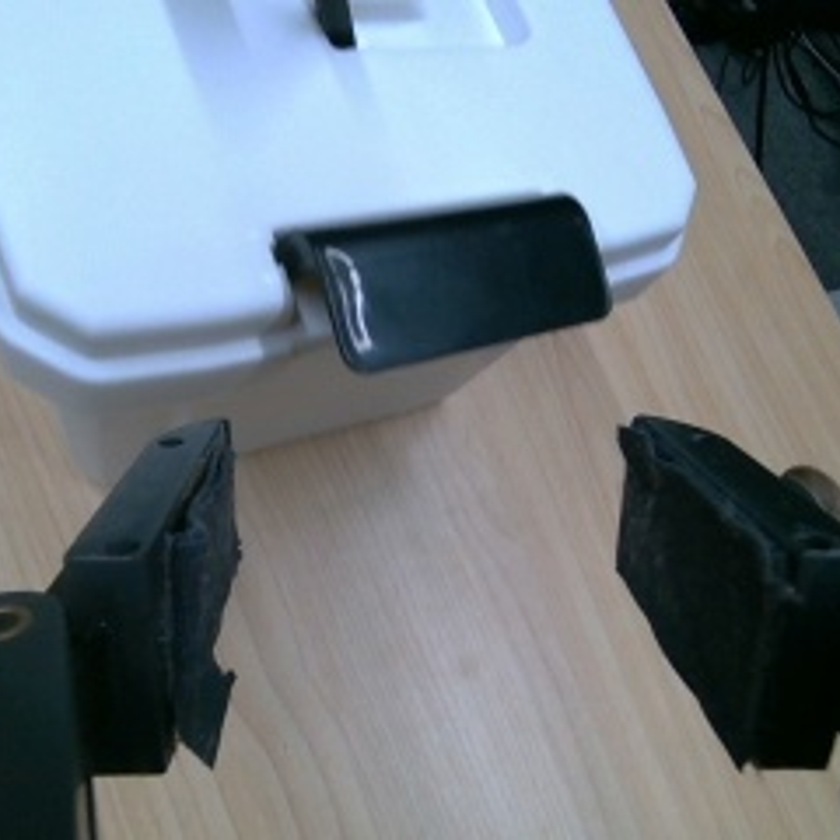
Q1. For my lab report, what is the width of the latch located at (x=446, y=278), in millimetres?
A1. 31

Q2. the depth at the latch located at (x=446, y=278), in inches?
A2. 6.2

